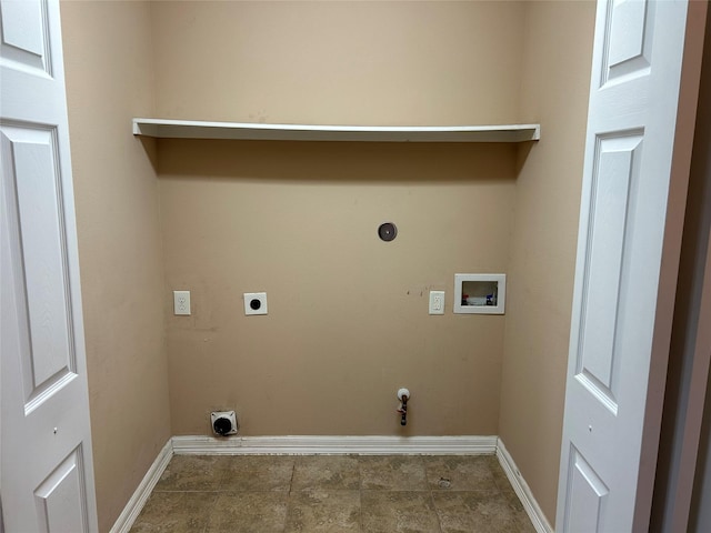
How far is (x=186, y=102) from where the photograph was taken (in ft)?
7.12

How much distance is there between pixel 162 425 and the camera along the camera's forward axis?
7.73ft

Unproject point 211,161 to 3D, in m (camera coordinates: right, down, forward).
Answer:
(-0.68, -0.49, 2.24)

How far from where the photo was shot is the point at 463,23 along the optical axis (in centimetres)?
215

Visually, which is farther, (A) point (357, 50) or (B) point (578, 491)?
(A) point (357, 50)

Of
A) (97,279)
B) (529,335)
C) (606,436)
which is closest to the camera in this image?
(606,436)

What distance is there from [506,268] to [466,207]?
37cm

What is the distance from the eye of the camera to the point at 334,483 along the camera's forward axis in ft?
7.41

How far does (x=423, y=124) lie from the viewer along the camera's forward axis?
7.29ft

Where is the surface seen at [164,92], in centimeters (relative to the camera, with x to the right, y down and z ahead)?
(-87, -79, 216)

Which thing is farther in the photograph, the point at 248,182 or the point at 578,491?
the point at 248,182

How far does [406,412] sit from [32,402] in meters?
1.75

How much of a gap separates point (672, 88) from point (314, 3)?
5.63 feet

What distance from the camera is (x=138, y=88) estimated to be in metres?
2.01

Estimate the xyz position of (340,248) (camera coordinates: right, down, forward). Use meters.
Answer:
(-0.07, -0.09, 2.33)

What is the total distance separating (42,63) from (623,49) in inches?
51.1

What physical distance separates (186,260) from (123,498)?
1046 mm

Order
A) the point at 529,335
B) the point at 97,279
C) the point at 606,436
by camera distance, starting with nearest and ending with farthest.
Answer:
the point at 606,436 < the point at 97,279 < the point at 529,335

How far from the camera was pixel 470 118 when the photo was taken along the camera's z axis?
2.22 m

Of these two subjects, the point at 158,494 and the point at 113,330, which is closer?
the point at 113,330

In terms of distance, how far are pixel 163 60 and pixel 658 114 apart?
2.01 m

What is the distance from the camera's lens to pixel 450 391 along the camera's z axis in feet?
8.10

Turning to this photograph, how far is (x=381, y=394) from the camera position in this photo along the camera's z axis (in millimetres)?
2465
